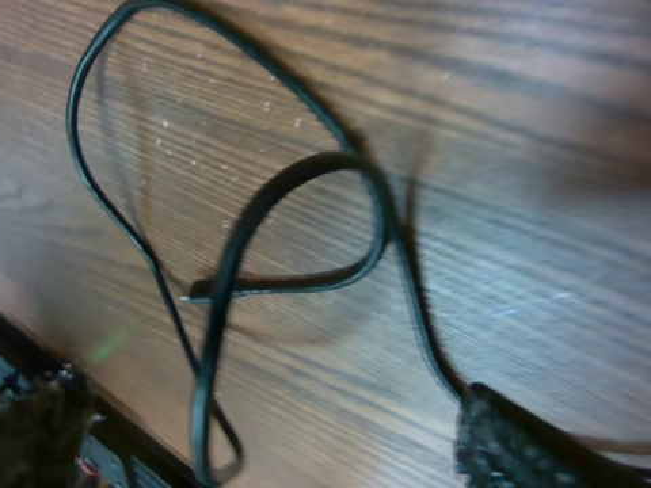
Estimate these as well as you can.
What's the depth of the spot at <315, 410> in this frame?
A: 21.4 cm B: 10.7 cm

A

Depth reading at the spot at <223, 441>?
A: 52.7 cm B: 28.1 cm

B

What's the depth to the spot at <168, 285>?
A: 22.9 cm B: 47.7 cm

A

Compare the spot at <383, 381> with the spot at <453, 153>: which one is closer to the camera?
A: the spot at <383, 381> B: the spot at <453, 153>

B

